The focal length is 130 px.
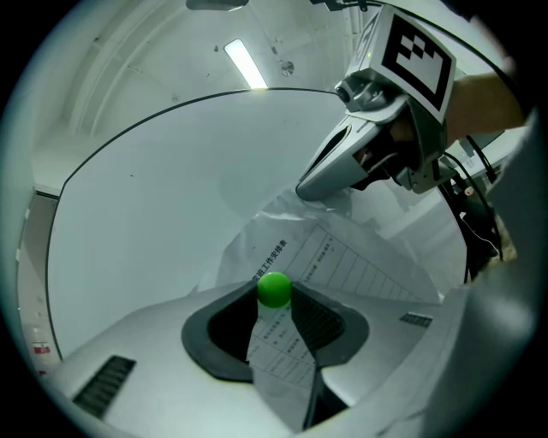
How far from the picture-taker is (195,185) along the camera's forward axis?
0.484ft

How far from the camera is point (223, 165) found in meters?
0.165

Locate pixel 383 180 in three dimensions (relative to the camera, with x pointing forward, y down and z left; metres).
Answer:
(0.195, -0.070, -0.206)

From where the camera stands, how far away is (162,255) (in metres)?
0.109

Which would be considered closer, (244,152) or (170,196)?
(170,196)

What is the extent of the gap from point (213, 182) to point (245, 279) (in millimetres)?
120

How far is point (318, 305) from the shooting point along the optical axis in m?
0.062

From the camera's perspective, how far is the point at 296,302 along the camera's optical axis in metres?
0.092

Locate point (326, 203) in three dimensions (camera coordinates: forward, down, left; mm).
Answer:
(155, -19, -67)

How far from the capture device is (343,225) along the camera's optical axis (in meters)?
0.141

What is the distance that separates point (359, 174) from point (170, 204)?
0.201 meters

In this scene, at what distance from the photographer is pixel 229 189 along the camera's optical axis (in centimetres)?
15.0

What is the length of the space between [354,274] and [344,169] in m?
0.109

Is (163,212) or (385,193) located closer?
(163,212)

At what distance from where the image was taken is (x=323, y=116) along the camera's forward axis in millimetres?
271

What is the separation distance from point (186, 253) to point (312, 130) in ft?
0.977
